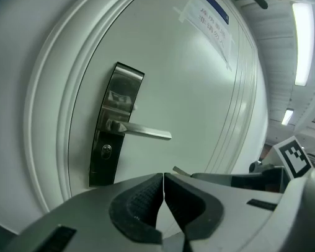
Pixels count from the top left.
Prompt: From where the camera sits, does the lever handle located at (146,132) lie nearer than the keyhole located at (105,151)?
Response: yes

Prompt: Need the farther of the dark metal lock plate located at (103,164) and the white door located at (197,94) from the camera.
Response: The white door, by depth.

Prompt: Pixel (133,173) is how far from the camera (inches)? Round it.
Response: 10 inches, roughly.

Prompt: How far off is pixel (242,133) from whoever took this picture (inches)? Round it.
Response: It's about 23 inches away.

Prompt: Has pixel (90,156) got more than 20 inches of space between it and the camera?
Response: no

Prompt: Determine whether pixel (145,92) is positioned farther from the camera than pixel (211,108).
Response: no

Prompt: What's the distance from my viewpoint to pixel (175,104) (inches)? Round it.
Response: Pixel (175,104) sits about 11 inches away.

